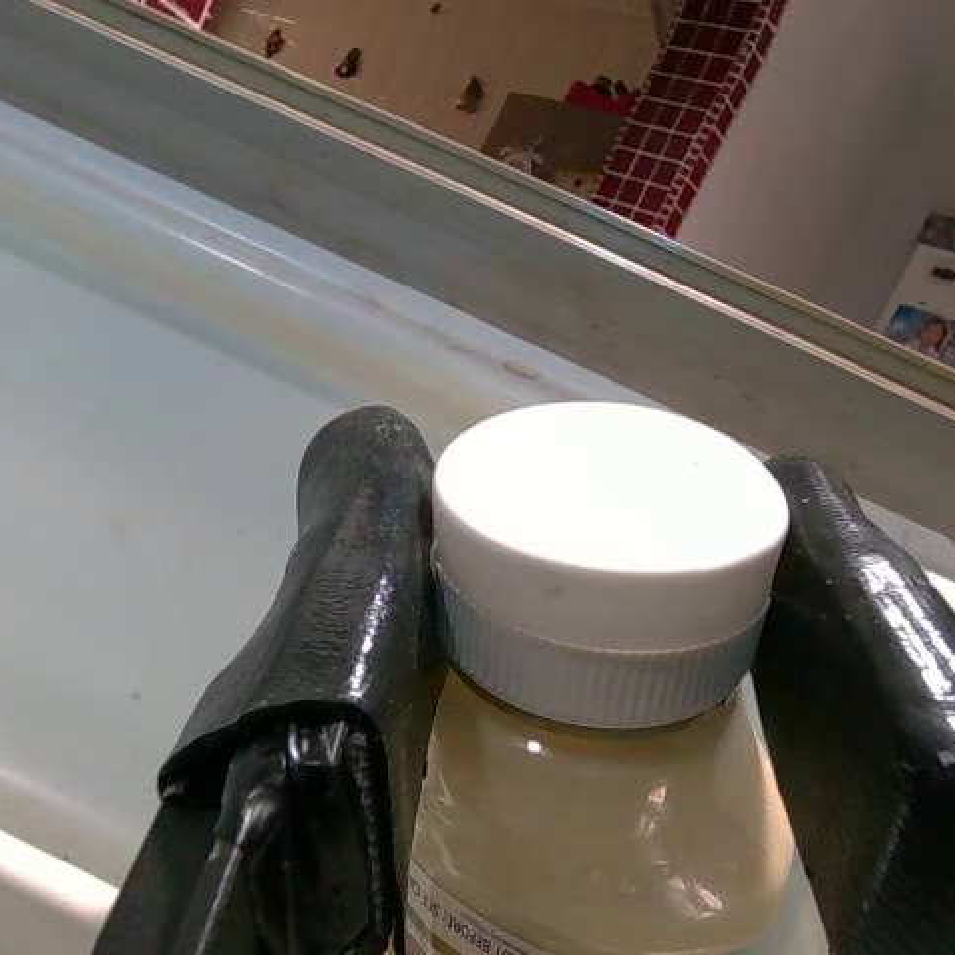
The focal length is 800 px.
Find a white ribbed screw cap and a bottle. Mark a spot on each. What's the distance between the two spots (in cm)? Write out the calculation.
White ribbed screw cap: at (609, 536), depth ≈ 7.2 cm
Bottle: at (599, 810), depth ≈ 7.8 cm
Gap in the image plane ≈ 2.7 cm
Depth gap = 7.8 − 7.2 = 0.6 cm
Distance = √(gap in the image plane² + depth gap²) = √(2.7² + 0.6²) = 2.8 cm
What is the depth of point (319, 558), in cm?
6.8
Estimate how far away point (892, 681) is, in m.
0.06
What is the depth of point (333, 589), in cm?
6.4
